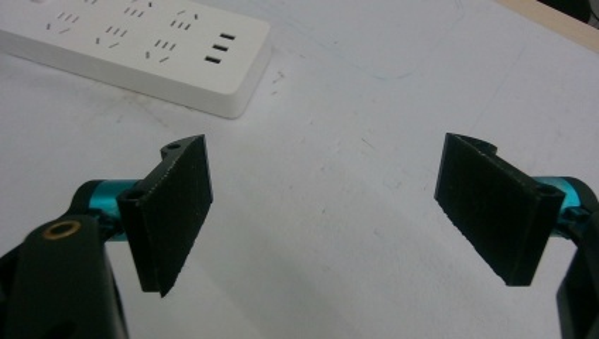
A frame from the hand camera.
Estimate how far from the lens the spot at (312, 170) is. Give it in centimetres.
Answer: 22.8 centimetres
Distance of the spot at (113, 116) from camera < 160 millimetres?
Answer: No
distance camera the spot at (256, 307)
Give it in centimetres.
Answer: 18.2 centimetres
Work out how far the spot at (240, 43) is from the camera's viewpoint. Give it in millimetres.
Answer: 243 millimetres
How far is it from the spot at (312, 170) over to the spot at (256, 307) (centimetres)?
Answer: 10.0 centimetres
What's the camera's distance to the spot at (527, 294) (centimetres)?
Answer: 19.7 centimetres
